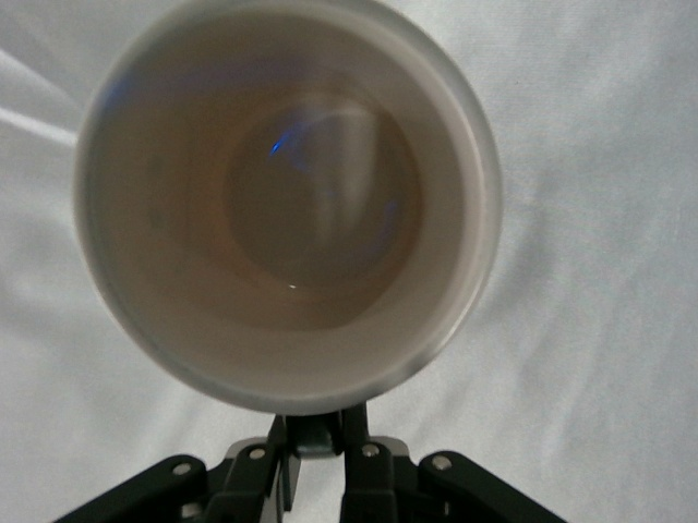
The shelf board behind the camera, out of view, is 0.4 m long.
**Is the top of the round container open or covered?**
It is open, so you can see right down inside it.

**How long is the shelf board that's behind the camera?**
0.4 m

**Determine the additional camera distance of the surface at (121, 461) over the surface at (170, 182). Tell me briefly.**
by 2.4 in

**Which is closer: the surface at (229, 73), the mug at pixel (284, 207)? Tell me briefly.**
The surface at (229, 73) is nearer.

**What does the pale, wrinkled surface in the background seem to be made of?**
It looks like a thin white fabric, such as a cloth or sheet.

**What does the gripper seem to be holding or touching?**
The edge of a pale cup

